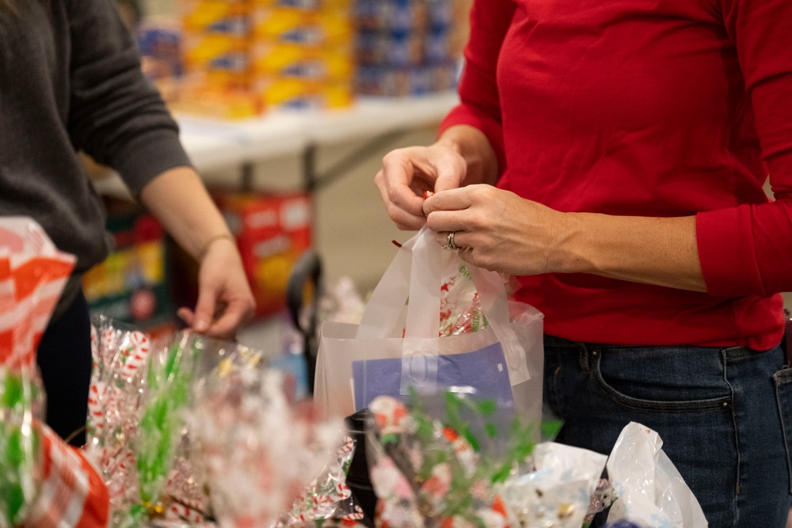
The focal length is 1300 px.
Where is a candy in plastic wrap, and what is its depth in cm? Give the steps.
Position in the image: (116, 405)
Endpoints: (115, 321), (116, 508)
Span in pixels = √((116 - 115)² + (508 - 321)²) = 187 px
Physical span ≈ 17.5 cm
Distance = focal length · physical span / span in pixels = 1300 · 17.5 / 187 = 121.7 cm
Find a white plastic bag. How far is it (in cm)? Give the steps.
Position in the image: (424, 335)
Endpoints: (320, 341), (542, 328)
Span in pixels = √((542 - 320)² + (341 - 328)²) = 222 px
Physical span ≈ 22.5 cm
Distance = focal length · physical span / span in pixels = 1300 · 22.5 / 222 = 131.8 cm
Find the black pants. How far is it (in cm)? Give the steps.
Position in the image: (68, 370)
Endpoints: (71, 443), (81, 291)
Span in pixels = √((81 - 71)² + (443 - 291)²) = 152 px
Physical span ≈ 17.6 cm
Distance = focal length · physical span / span in pixels = 1300 · 17.6 / 152 = 150.5 cm
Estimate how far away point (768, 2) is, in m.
1.170
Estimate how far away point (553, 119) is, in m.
1.317
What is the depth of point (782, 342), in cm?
136.2
